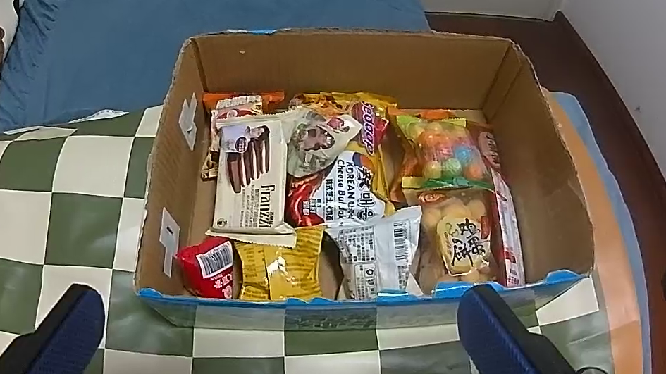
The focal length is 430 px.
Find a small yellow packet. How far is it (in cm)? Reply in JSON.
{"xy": [277, 275], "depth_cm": 32.8}
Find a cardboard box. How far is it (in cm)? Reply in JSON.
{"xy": [485, 75], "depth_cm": 40.4}
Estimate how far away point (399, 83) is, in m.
0.421
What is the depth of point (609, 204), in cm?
35.7
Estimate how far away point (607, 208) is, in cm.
35.3
